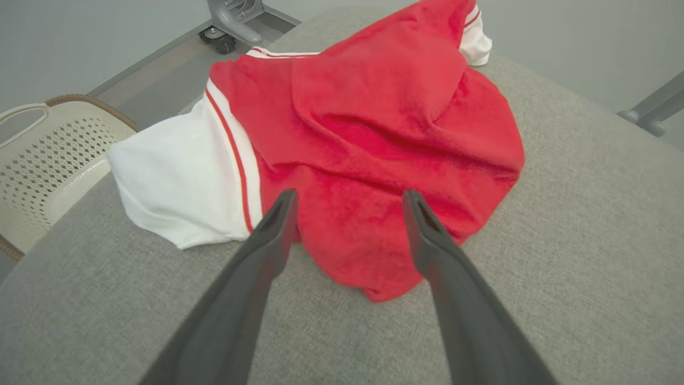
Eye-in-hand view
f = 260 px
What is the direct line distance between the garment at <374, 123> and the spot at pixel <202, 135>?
0.123 metres.

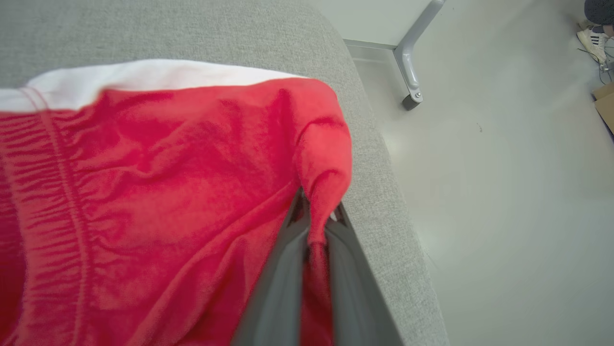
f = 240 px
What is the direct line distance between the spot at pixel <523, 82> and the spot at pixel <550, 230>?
0.860 metres.

